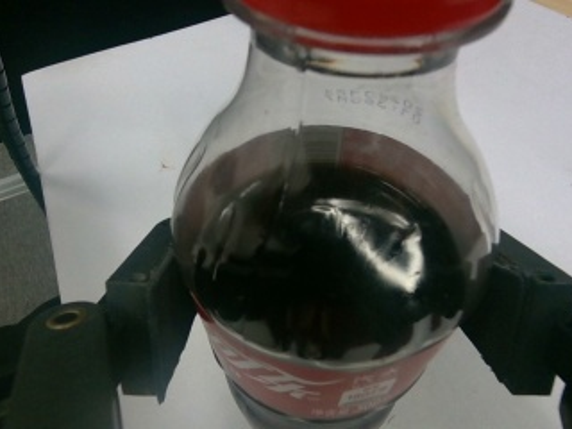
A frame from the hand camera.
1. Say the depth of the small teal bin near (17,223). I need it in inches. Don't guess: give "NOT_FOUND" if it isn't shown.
NOT_FOUND
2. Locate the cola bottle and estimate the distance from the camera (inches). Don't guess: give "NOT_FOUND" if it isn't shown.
(336,260), 2.4 inches
